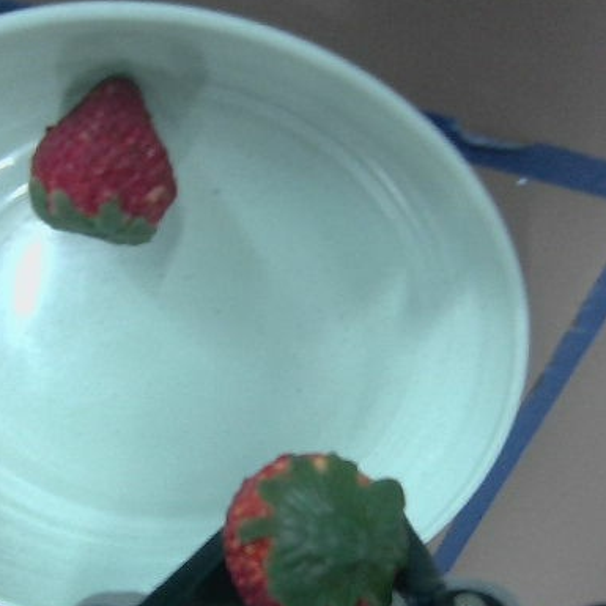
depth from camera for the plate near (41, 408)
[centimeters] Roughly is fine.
About 22 cm
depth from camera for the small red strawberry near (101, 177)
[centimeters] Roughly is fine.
About 16 cm
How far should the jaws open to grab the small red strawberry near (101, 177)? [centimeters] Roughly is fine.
About 3 cm
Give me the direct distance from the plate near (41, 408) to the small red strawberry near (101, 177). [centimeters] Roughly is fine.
About 9 cm
